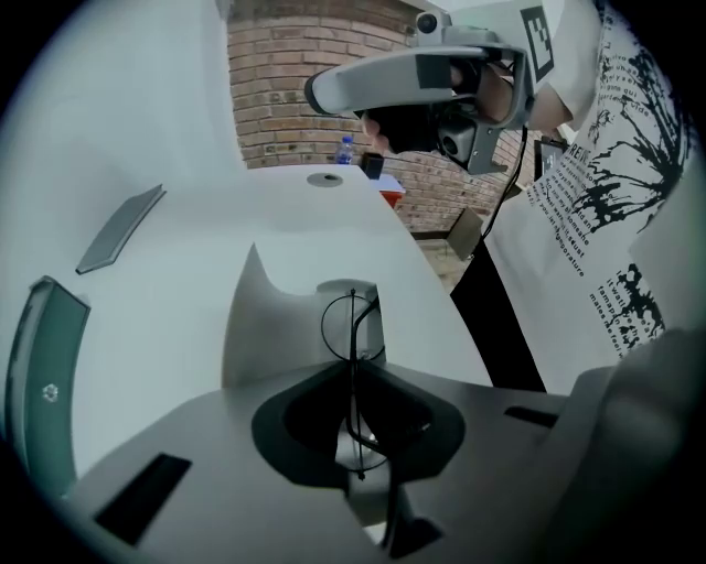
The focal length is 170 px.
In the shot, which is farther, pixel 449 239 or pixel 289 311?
pixel 449 239

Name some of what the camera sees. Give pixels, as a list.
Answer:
- thin black wire glasses (352, 332)

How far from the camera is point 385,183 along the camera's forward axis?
0.887m

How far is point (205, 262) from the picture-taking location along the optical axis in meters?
0.160

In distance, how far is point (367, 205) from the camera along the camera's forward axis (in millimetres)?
279

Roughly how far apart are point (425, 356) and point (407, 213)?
4.400ft

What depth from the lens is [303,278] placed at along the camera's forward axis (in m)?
0.176

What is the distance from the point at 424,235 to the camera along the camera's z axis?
152.6cm

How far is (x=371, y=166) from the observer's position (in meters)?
0.821

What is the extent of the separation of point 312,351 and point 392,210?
25.9 cm

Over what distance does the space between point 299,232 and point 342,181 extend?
19.2cm

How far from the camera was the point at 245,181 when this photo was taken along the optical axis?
0.280 m

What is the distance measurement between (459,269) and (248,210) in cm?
172.4

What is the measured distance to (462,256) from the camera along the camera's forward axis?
1506 mm

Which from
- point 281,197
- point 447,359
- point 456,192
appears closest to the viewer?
point 447,359

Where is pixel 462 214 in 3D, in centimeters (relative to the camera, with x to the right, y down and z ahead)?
(106.8, -63.7, 137.4)

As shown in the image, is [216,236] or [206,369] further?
[216,236]

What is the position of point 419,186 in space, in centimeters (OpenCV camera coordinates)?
(49.5, -68.7, 107.8)
